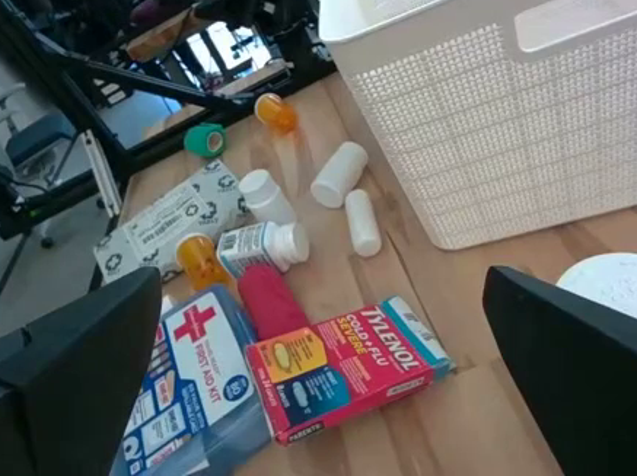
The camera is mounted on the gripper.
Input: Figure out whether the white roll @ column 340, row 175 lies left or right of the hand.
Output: right
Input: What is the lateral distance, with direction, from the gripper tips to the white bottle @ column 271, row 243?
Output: 3.0 cm left
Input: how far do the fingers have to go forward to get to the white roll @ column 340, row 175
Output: 39.1 cm
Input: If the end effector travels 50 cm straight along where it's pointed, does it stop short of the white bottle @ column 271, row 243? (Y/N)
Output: N
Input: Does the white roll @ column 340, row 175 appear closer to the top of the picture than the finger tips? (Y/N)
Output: Y
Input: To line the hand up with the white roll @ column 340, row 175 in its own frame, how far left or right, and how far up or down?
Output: 4.0 cm right, then 8.5 cm down
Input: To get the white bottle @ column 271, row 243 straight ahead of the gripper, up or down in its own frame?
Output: down
